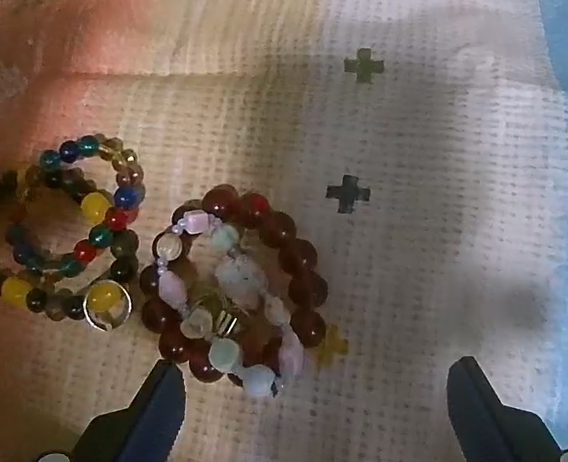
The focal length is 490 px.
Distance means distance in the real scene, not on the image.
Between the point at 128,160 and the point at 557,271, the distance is 0.174m.
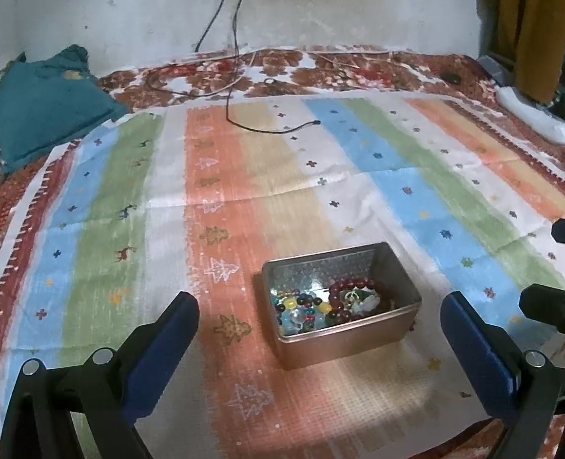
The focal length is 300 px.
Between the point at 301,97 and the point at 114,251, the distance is 0.654m.
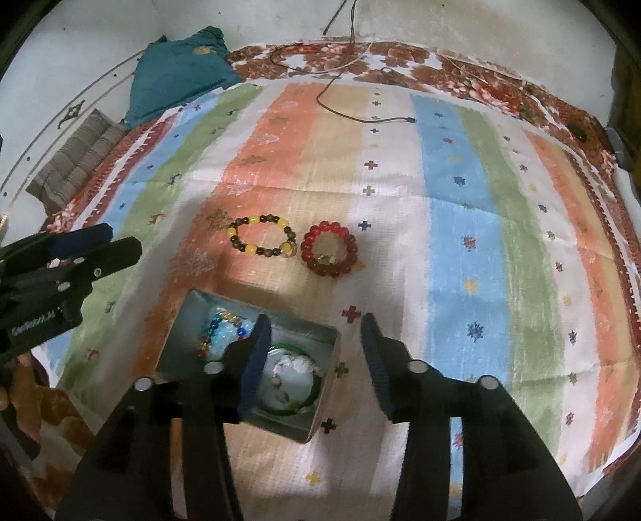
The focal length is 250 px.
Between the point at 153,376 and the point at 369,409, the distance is 0.234m.
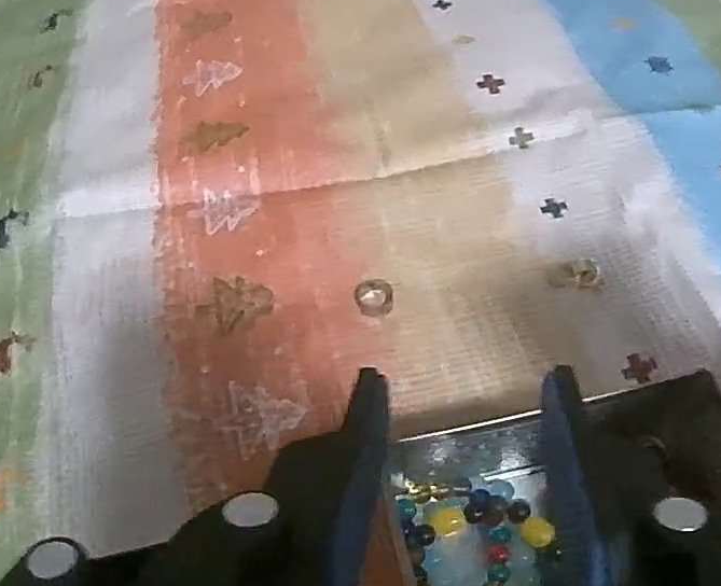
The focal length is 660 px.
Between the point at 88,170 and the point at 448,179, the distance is 0.228m.
